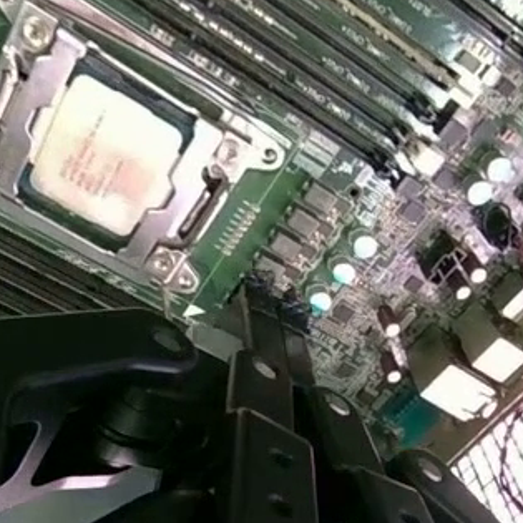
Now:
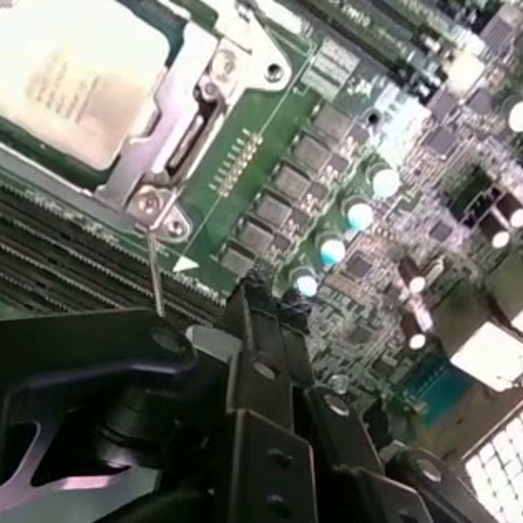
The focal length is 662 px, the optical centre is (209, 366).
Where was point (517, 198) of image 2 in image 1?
[477, 257]
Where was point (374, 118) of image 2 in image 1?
[355, 192]
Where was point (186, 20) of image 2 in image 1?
[196, 117]
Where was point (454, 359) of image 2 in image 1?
[424, 393]
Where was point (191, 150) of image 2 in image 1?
[200, 218]
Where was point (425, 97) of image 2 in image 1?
[396, 180]
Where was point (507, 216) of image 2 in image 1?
[468, 273]
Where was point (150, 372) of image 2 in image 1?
on the gripper
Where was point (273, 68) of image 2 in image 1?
[268, 152]
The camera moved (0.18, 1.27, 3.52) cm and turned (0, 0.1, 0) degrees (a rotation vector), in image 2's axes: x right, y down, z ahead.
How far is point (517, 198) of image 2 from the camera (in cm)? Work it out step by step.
Same point in image 1: (477, 257)
Lens distortion: small
With the camera's turn undone = (477, 257) rotated by (0, -0.1, 0) degrees = (476, 257)
Disparity in y = 257 - 198 = 59 px
Pixels from centre = 257 - 366 = -109 px
Depth = (focal length * move down - pixels from centre * move ahead) / disparity = (662 * 1.27 - (-109) * 3.52) / 59 = (840.74 - (-383.68)) / 59 = 1224.42 / 59 = 20.8 cm
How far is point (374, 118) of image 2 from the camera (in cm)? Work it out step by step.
Same point in image 1: (355, 192)
Lens distortion: small
With the camera's turn undone = (355, 192) rotated by (0, -0.1, 0) degrees = (354, 192)
Disparity in y = 192 - 118 = 74 px
Pixels from centre = 192 - 366 = -174 px
Depth = (focal length * move down - pixels from centre * move ahead) / disparity = (662 * 1.27 - (-174) * 3.52) / 74 = (840.74 - (-612.48)) / 74 = 1453.22 / 74 = 19.6 cm
